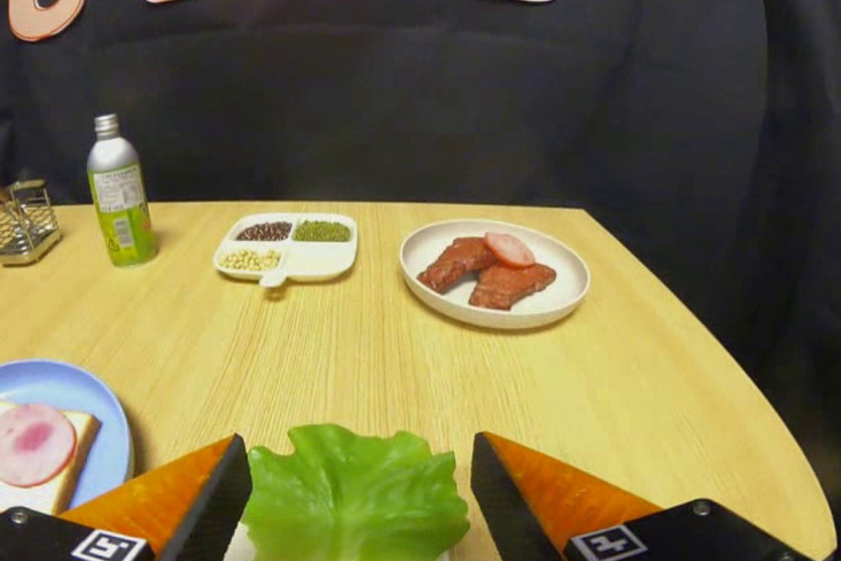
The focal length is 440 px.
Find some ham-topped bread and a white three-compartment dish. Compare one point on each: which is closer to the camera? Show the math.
Ham-topped bread: pixel (23, 457), depth: about 18.8 cm
White three-compartment dish: pixel (288, 247), depth: about 49.0 cm
Comparison: 18.8 < 49.0
Closer: ham-topped bread
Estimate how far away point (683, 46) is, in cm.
49.5
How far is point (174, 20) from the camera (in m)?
0.573
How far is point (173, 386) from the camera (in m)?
0.304
